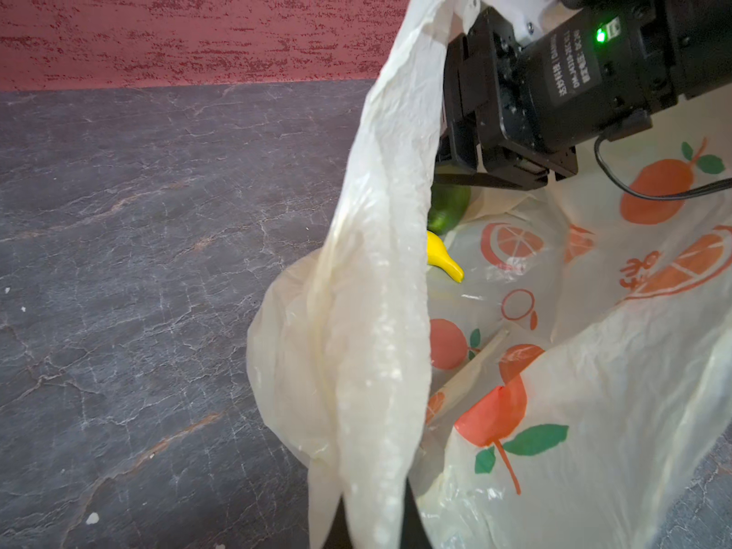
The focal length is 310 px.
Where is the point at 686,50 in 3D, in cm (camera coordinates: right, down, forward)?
(12.4, -8.1, 11.4)

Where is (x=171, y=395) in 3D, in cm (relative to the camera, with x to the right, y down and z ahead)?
(-14.7, 8.5, 23.9)

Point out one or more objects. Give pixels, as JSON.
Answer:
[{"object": "green fruit", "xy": [450, 204]}]

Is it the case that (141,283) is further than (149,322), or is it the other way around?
(141,283)

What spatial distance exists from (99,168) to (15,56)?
272mm

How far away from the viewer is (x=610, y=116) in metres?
0.140

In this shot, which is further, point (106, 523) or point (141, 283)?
point (141, 283)

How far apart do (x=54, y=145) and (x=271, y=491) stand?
0.479 metres

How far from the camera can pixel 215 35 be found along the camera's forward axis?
0.504 meters

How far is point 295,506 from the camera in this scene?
0.203 m

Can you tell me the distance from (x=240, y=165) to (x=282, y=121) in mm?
118

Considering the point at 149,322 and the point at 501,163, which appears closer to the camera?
the point at 501,163

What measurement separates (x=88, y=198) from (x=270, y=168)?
0.649 feet

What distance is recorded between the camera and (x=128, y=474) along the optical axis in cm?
20.9

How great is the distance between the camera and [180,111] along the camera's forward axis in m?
0.470

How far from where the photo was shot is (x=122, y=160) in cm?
39.4

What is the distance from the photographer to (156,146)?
1.365ft

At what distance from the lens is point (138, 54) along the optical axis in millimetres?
498
